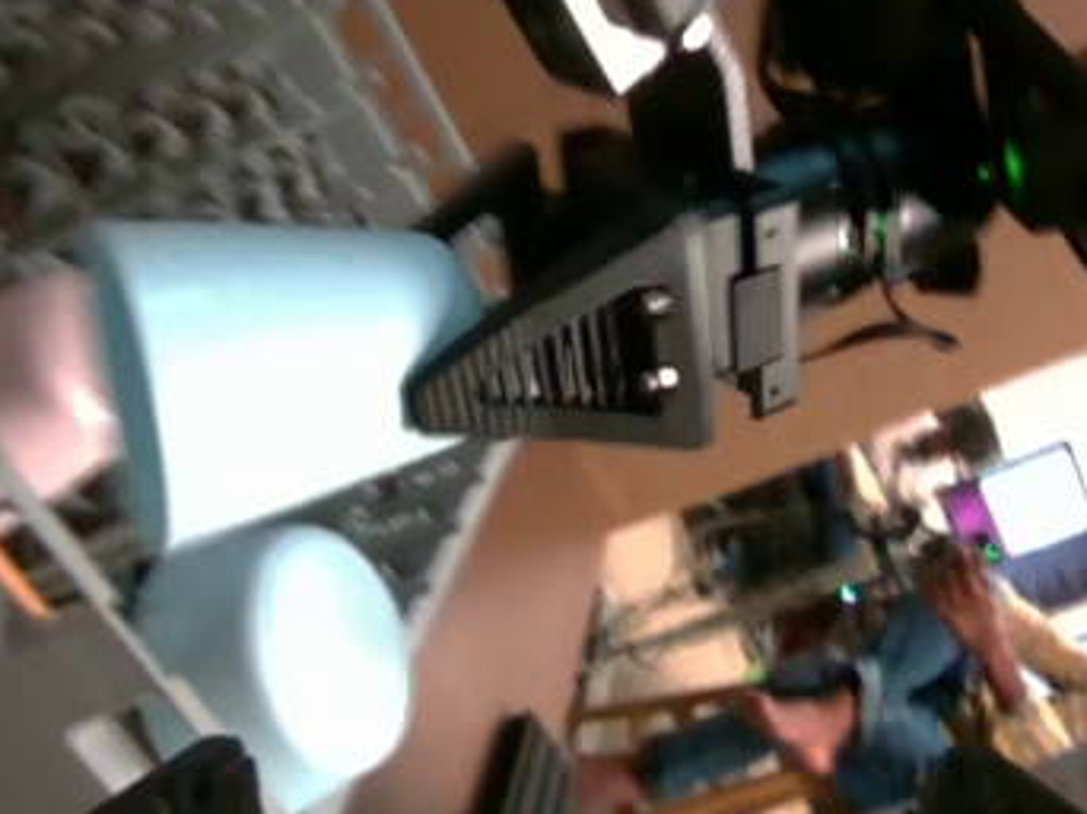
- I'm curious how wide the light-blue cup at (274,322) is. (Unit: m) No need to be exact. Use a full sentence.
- For the light-blue cup at (274,322), the width is 0.07 metres.
